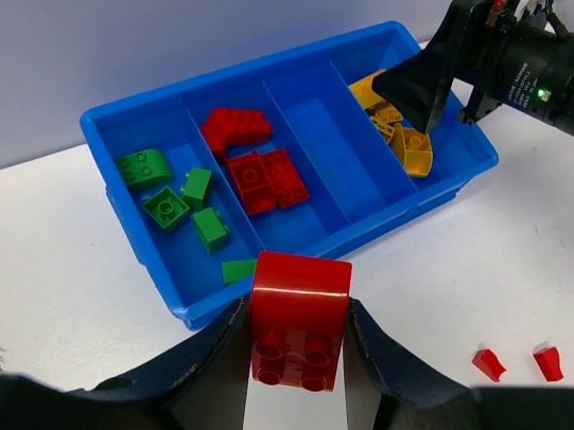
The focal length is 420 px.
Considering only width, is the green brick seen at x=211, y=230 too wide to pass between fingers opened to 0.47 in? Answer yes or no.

Yes

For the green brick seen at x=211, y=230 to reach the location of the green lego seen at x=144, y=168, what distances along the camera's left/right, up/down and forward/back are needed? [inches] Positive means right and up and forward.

(-2.7, 2.4, 0.7)

